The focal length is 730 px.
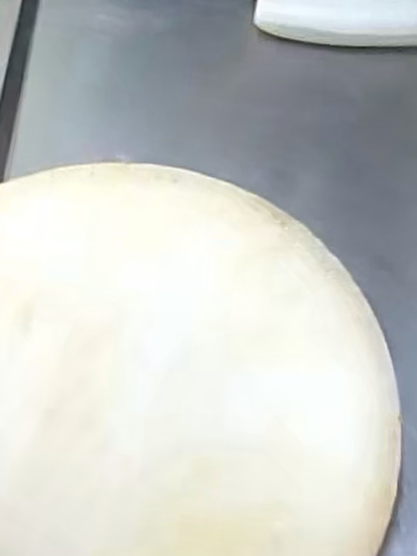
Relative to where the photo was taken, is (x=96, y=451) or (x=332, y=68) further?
(x=332, y=68)

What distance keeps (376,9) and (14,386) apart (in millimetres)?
519

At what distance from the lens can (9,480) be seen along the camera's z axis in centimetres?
49.4

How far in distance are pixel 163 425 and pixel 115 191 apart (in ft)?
0.638

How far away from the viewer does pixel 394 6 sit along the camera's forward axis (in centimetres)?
74.4

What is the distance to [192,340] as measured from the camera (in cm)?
54.9

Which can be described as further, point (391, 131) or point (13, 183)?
point (391, 131)

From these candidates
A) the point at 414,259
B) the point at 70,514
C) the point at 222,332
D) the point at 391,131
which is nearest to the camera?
the point at 70,514

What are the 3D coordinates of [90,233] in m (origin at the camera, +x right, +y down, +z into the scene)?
(-0.092, -0.036, 0.583)

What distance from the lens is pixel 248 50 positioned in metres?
0.761

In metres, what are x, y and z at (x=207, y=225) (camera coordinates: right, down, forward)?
(-0.001, -0.042, 0.587)

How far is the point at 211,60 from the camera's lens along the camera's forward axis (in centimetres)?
75.4

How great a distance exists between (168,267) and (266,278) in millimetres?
76

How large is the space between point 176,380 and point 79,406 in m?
0.068

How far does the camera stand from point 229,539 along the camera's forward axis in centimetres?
47.6

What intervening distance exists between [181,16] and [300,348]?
1.420 ft

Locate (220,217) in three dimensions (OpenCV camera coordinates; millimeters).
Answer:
(10, -49, 590)

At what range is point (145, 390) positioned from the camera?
53.3 cm

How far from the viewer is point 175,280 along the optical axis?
568 millimetres

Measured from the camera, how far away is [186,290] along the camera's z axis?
0.565 metres

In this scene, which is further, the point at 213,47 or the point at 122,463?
the point at 213,47

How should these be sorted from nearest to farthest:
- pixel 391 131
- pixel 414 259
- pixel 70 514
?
pixel 70 514 < pixel 414 259 < pixel 391 131

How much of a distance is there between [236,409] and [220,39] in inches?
16.61
